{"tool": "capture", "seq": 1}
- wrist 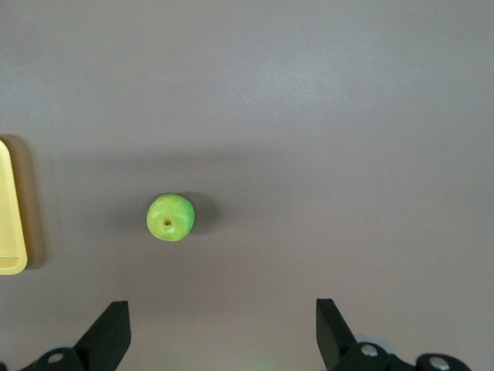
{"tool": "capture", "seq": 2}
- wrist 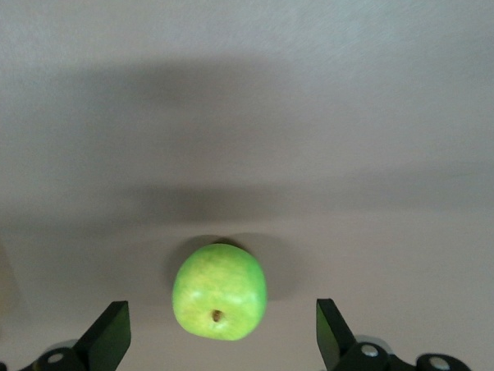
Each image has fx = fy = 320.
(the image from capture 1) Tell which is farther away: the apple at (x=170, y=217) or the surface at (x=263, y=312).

the surface at (x=263, y=312)

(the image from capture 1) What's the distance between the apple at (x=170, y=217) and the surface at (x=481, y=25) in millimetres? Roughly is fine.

596 millimetres

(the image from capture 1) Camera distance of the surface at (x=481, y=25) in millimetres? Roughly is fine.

518 millimetres

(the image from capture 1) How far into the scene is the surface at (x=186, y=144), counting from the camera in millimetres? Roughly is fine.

564 millimetres

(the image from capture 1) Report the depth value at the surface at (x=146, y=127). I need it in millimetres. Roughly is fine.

559 millimetres

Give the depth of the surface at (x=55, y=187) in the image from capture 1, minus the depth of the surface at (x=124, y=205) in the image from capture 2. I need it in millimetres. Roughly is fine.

295 millimetres

